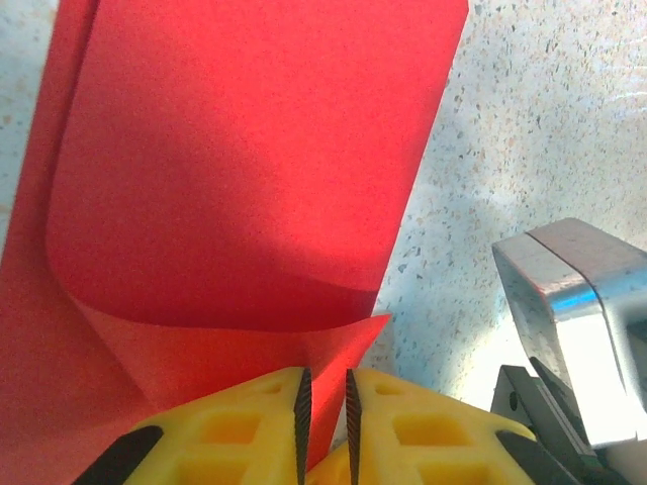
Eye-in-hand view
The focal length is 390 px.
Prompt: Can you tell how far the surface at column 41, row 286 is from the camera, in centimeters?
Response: 7.0

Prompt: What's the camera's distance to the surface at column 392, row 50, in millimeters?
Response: 113

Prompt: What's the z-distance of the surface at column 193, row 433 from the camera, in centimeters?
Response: 6.3

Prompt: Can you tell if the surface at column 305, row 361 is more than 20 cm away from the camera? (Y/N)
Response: N

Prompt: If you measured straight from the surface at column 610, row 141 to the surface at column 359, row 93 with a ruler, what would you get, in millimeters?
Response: 244

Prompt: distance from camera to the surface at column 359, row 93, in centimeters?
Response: 10.9

